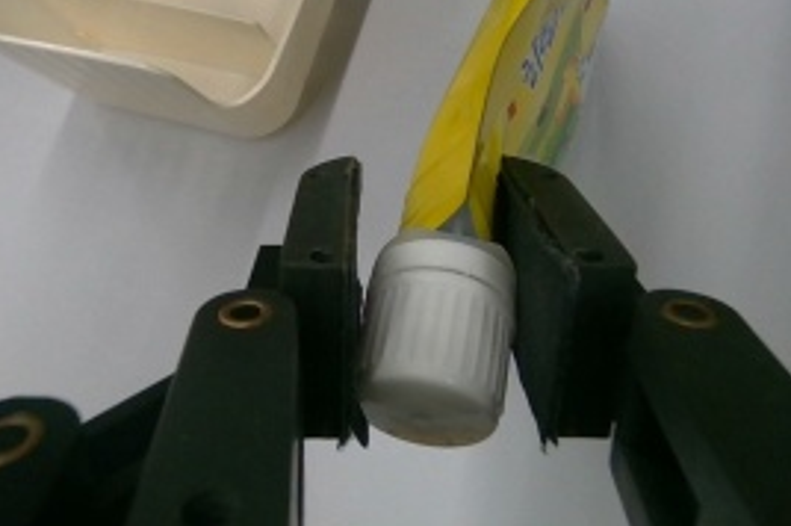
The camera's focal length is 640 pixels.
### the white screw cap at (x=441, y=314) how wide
0.019 m

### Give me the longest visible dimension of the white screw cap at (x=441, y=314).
0.028 m

